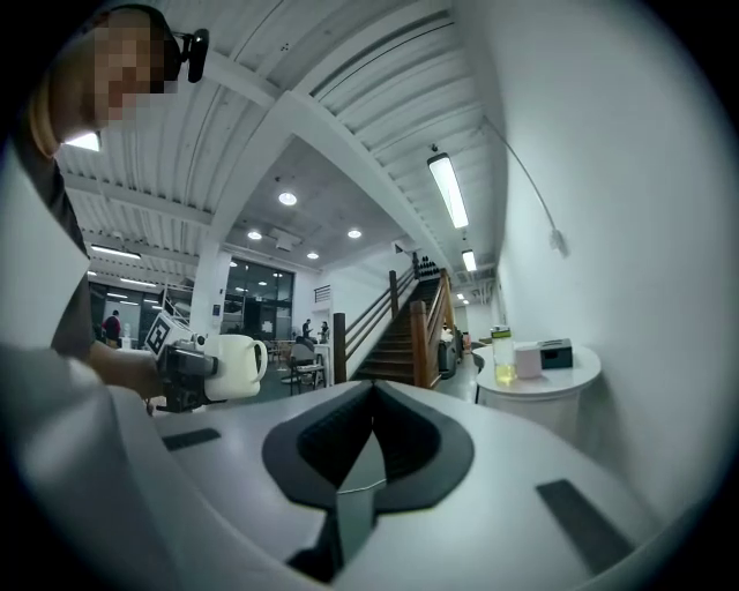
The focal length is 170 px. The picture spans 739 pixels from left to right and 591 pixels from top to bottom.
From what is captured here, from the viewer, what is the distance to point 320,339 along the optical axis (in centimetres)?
763.0

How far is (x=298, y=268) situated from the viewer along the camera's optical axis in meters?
7.75

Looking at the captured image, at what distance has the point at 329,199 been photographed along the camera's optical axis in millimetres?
4726

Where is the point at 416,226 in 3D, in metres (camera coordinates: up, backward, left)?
(1.001, -2.399, -0.656)

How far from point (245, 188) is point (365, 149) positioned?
1.36m

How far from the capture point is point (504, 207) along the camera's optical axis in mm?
1650

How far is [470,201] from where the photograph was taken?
6.856ft

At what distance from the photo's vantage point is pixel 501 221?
78.07 inches

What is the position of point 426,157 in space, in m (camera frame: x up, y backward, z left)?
(1.432, -1.484, -0.574)

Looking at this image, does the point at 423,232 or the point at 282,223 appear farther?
the point at 282,223

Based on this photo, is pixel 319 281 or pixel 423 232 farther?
pixel 319 281

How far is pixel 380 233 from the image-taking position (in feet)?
21.85

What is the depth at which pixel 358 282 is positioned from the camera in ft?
12.19

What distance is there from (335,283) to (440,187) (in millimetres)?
2310

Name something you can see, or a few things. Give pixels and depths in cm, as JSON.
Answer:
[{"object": "held cup", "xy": [240, 366], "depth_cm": 21.9}]

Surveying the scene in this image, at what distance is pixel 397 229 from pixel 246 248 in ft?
20.40

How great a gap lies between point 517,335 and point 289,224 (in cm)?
729.7

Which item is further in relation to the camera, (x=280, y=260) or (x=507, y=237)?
(x=280, y=260)
